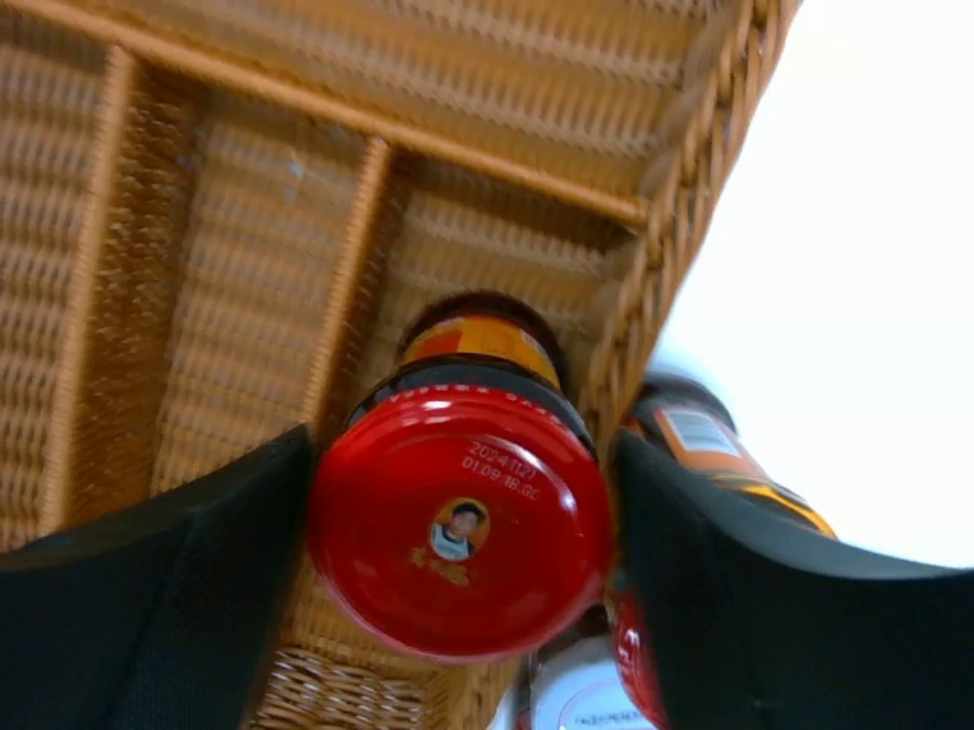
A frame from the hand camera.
(1) The gripper must shift which way to line up with the wicker tray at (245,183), left or right?
A: left
B: right
Solution: A
